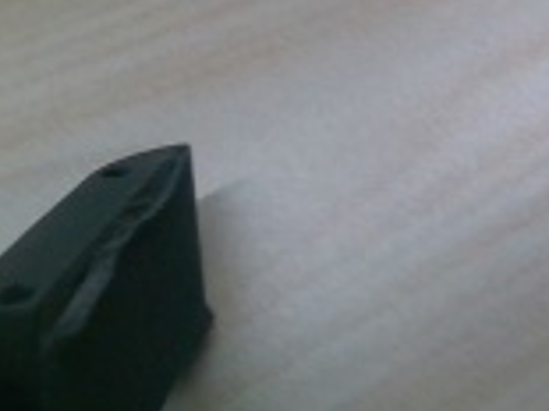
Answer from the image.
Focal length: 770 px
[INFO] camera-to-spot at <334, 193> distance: 0.113 metres
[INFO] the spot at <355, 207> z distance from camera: 0.112 metres
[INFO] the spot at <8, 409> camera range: 0.064 metres
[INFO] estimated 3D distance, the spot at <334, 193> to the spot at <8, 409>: 0.059 metres
